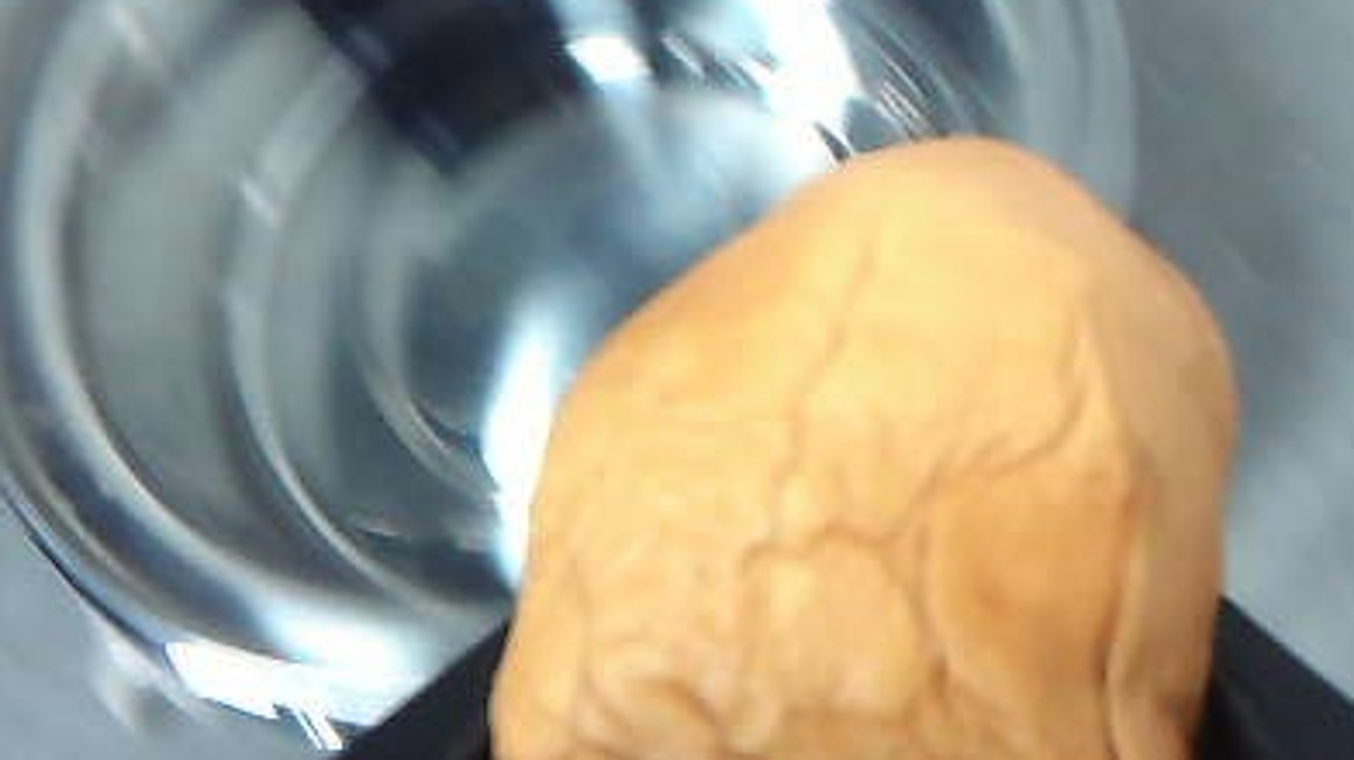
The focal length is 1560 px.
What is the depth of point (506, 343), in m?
0.411
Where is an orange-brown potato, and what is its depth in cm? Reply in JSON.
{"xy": [879, 630], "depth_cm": 8.9}
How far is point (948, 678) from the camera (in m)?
0.089
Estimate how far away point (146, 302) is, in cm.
35.8
